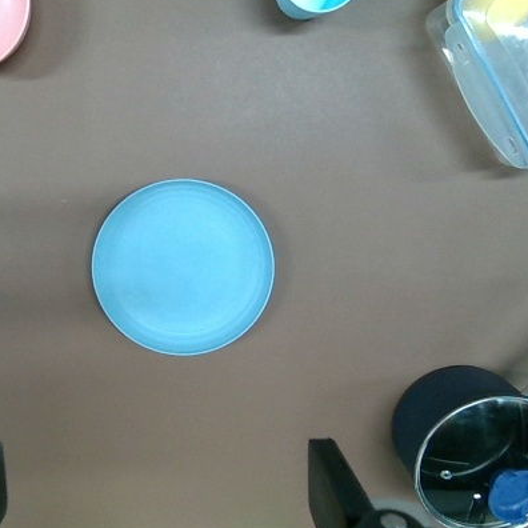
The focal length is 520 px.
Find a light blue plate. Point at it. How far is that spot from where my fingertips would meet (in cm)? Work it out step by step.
Where the fingertips would meet: pixel (158, 447), depth ≈ 16.4 cm
Light blue plate: pixel (183, 267), depth ≈ 58.4 cm
Ahead = object depth − fingertip depth = 58.4 − 16.4 = 42.0 cm
Right of the fingertips ≈ 0.0 cm
Down from the fingertips ≈ -5.1 cm
Straight-line distance = √(ahead² + right² + down²) = √(42.0² + 0.0² + (-5.1)²) = 42.3 cm
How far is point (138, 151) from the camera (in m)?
0.561
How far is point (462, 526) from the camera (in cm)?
58.0
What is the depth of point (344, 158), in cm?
56.0
